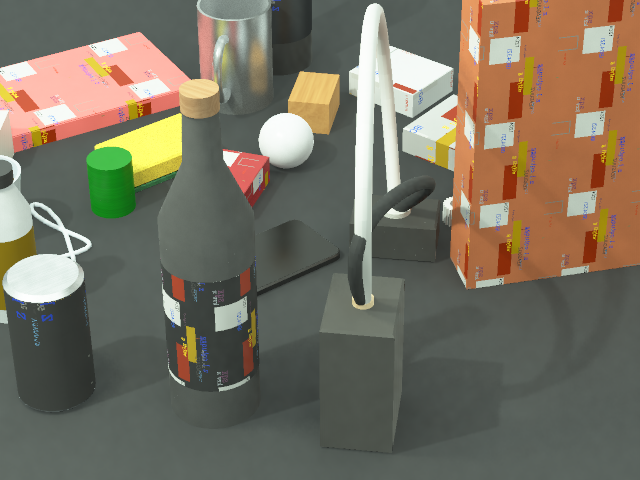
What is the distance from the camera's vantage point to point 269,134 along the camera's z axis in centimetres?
166.3

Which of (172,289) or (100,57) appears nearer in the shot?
(172,289)

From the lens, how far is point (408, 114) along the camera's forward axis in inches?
70.02

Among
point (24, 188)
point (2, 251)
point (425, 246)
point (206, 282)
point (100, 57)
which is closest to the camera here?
point (206, 282)

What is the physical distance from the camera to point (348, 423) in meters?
1.320

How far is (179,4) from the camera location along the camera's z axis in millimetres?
2009

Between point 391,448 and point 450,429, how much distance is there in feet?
0.194

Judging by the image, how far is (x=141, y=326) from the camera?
147.5 cm

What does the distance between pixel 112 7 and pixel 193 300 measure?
0.805 metres

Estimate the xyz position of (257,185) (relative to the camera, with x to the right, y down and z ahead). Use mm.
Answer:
(-62, -54, 1637)

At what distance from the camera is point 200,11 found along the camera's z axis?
1.741 meters

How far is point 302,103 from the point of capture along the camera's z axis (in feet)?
5.694

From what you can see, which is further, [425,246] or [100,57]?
[100,57]

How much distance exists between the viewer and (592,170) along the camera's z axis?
1473 mm

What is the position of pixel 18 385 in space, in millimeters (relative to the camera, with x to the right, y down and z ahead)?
(-254, 122, 1378)

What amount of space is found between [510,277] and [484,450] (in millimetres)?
234

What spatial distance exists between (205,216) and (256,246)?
1.037 feet
